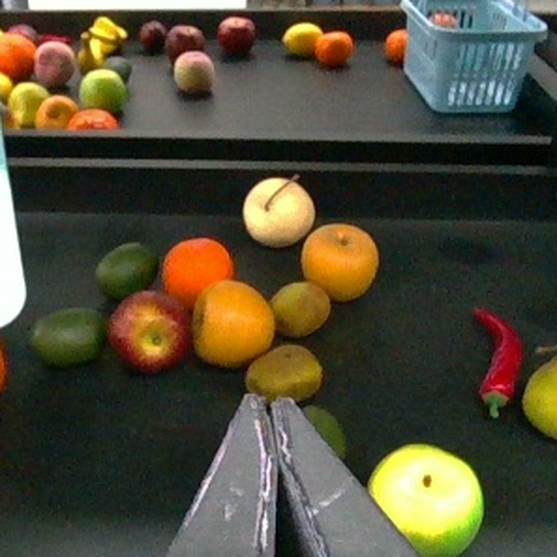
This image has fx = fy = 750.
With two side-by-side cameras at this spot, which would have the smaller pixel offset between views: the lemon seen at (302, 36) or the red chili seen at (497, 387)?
The lemon.
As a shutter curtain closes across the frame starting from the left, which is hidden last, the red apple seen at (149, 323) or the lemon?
The lemon.
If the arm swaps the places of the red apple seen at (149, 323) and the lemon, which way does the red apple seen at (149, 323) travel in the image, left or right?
Right.
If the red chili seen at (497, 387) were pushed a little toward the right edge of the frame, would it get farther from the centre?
Yes.
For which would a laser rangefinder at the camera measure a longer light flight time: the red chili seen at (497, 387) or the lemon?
The lemon.
